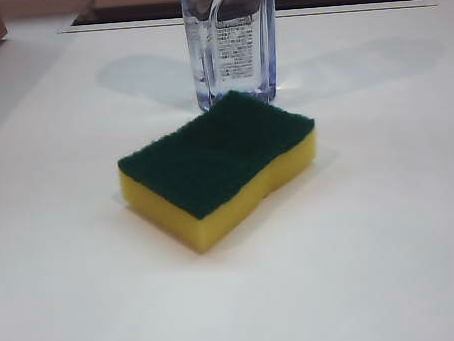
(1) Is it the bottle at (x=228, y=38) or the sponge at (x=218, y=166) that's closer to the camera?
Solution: sponge
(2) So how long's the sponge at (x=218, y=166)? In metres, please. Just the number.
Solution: 0.11
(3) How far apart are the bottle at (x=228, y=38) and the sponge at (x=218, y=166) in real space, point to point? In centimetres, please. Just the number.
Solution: 10
